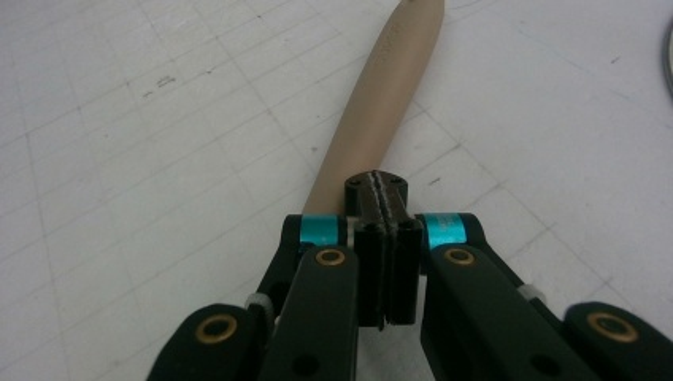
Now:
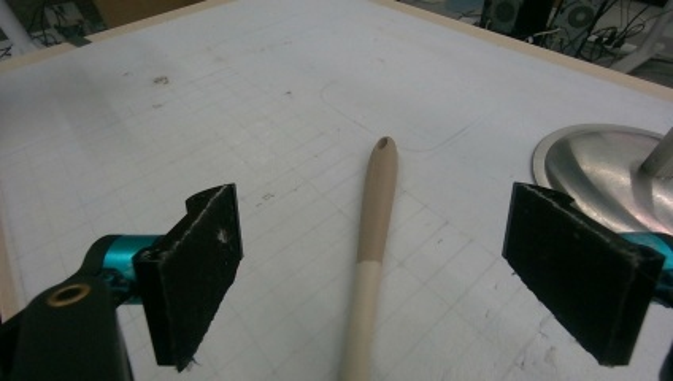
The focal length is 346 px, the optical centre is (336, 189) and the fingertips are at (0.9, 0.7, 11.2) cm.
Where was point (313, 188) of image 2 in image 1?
[237, 69]
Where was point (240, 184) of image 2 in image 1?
[133, 60]
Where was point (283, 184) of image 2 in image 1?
[193, 63]
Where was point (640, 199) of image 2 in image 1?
out of view
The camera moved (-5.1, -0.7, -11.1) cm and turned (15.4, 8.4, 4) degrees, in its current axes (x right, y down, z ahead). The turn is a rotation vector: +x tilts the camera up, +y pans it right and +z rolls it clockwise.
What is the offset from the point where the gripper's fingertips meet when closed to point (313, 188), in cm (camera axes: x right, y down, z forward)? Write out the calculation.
Same point in image 1: (237, 69)
Lens distortion: small
Corrected for the turn = (237, 69) rotated by (-15.4, -8.4, -4) degrees = (181, 172)
Disparity in x = 181 − 313 = -132 px
Pixels from centre = 181 − 336 = -155 px
Depth = (focal length × move right − pixels from centre × move ahead) ÷ disparity = (346 × (-5.1) − (-155) × (-11.1)) ÷ (-132) = (-1764.6 − 1720.5) ÷ (-132) = -3485.1 ÷ (-132) = 26.4 cm
Right of the camera = (x − centre x) × depth ÷ focal length = (313 − 336) × 26.4 ÷ 346 = -1.8 cm
Down from the camera = (y − centre y) × depth ÷ focal length = (188 − 189) × 26.4 ÷ 346 = -0.1 cm
Offset = (right, down, depth) − fingertips = (-1.8, -0.1, 26.4) − (0.9, 0.7, 11.2) = (-2.7, -0.8, 15.2) cm
Between the fingers? no
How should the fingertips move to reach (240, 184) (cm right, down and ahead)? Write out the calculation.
Same point in image 1: (133, 60)
Lens distortion: small
Corrected for the turn = (133, 60) rotated by (-15.4, -8.4, -4) degrees = (67, 167)
Disparity in x = 67 − 240 = -173 px
Pixels from centre = 67 − 336 = -269 px
Depth = (focal length × move right − pixels from centre × move ahead) ÷ disparity = (346 × (-5.1) − (-269) × (-11.1)) ÷ (-173) = (-1764.6 − 2985.9) ÷ (-173) = -4750.5 ÷ (-173) = 27.5 cm
Right of the camera = (x − centre x) × depth ÷ focal length = (240 − 336) × 27.5 ÷ 346 = -7.6 cm
Down from the camera = (y − centre y) × depth ÷ focal length = (184 − 189) × 27.5 ÷ 346 = -0.4 cm
Offset = (right, down, depth) − fingertips = (-7.6, -0.4, 27.5) − (0.9, 0.7, 11.2) = (-8.5, -1.1, 16.3) cm
Between the fingers? no
